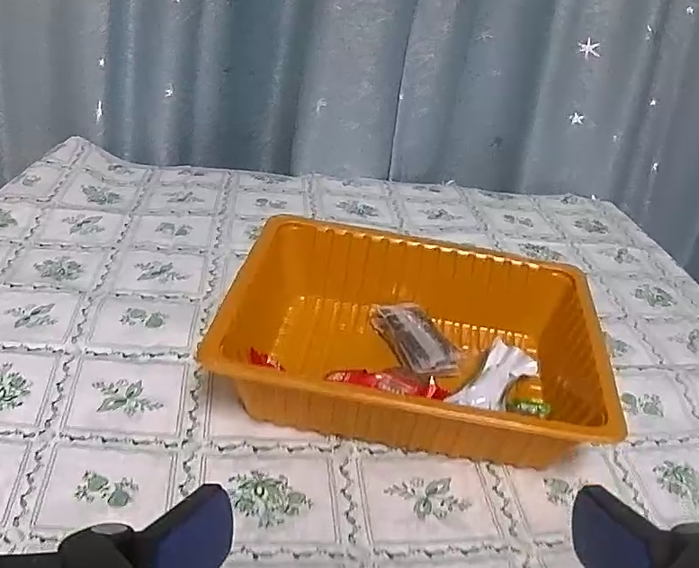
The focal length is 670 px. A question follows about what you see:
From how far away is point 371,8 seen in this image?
770 millimetres

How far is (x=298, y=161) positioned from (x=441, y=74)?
22.1 cm

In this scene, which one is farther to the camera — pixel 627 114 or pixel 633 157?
pixel 633 157

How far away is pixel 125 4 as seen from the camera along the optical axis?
0.770 meters

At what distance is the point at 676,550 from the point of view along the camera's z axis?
0.088 metres

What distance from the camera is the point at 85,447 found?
0.408m

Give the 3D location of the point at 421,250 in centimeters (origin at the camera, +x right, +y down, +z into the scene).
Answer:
(6.0, -2.9, 56.2)

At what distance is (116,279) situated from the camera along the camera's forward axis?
22.99 inches

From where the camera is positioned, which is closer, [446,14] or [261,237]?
[261,237]

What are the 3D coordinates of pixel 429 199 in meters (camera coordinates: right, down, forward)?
(0.099, -0.106, 0.833)

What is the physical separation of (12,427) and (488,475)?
0.328 m

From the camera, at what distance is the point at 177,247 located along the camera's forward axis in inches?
25.45

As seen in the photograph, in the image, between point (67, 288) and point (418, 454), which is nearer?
point (418, 454)

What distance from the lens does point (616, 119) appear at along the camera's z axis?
88.0 cm

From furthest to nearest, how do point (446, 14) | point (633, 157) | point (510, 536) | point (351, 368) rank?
point (633, 157) → point (446, 14) → point (351, 368) → point (510, 536)

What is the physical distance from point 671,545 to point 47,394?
447 millimetres

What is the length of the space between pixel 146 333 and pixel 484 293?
28.2 centimetres

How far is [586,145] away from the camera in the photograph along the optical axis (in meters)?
0.902

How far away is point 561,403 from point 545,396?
32 millimetres

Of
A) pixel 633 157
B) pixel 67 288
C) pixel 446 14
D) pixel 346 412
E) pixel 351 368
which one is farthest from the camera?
pixel 633 157

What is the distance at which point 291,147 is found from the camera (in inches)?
35.08

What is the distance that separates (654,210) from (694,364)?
548mm

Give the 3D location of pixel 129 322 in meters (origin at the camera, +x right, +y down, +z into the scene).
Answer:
(-0.178, 0.029, 0.525)
